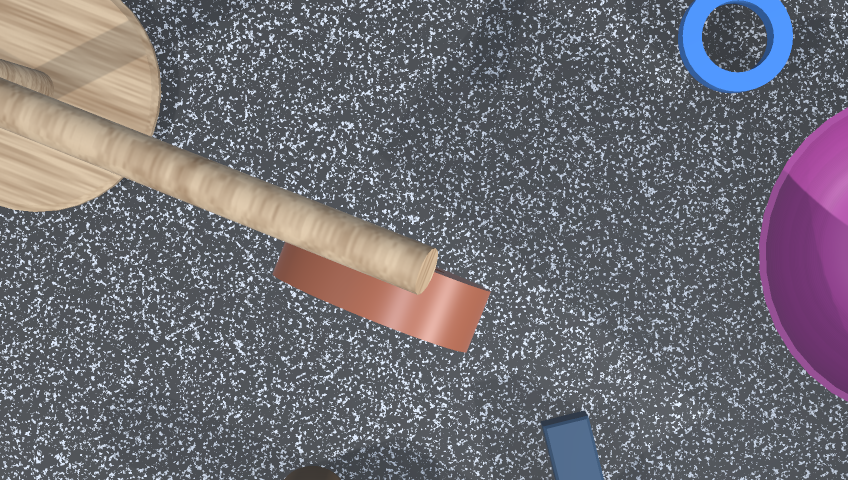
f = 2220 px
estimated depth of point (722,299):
1008 millimeters
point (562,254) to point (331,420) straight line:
129 millimeters
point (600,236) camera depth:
1008 millimeters
